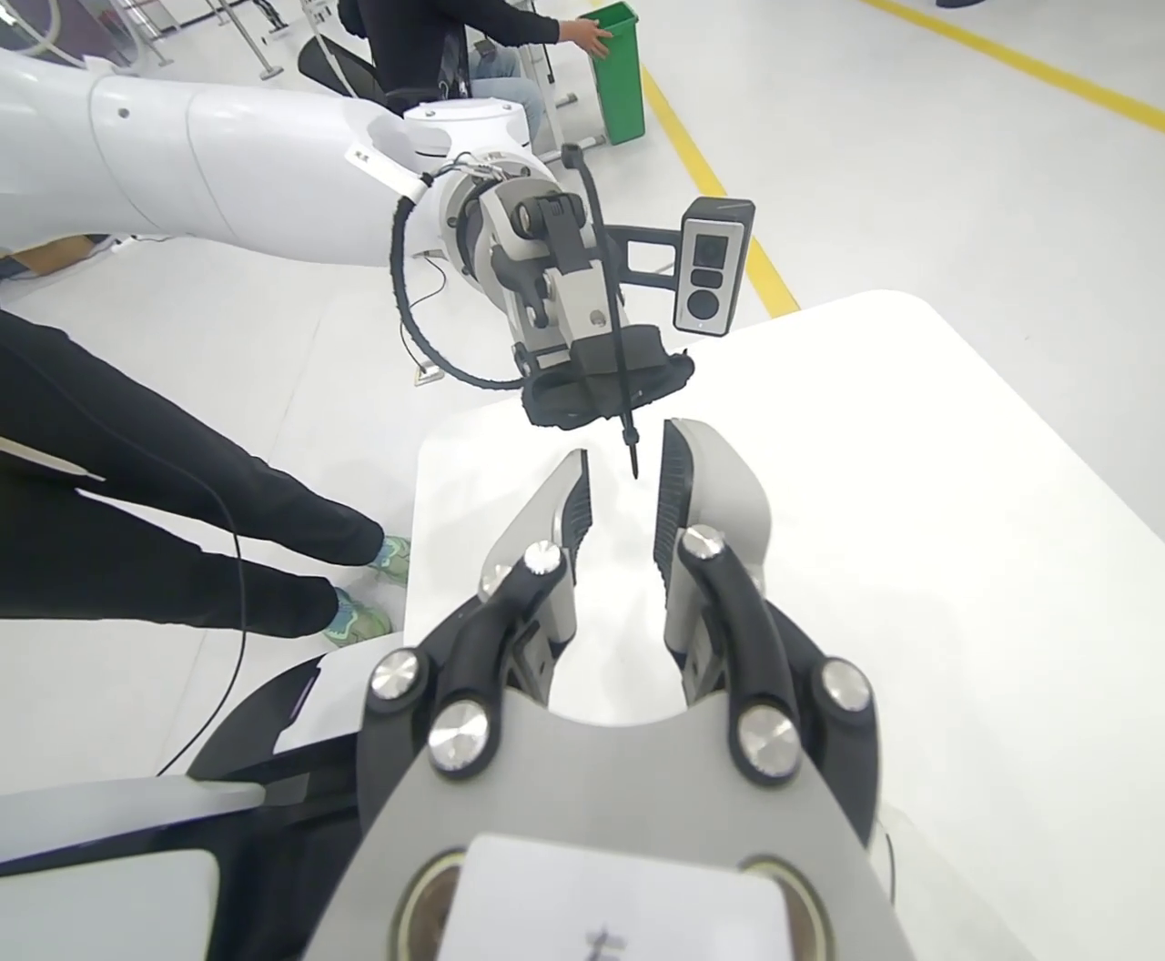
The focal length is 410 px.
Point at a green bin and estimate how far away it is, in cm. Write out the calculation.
Position in the image: (616, 75)
Edges: (594, 76), (639, 69)
Size in the image = √((639 − 594)² + (76 − 69)²) = 46 px
Real size ≈ 21.8 cm
Distance = focal length × real size ÷ size in the image = 410 × 21.8 ÷ 46 = 194.3 cm
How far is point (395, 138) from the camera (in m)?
0.25
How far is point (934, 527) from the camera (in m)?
0.33
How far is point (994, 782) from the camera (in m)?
0.25
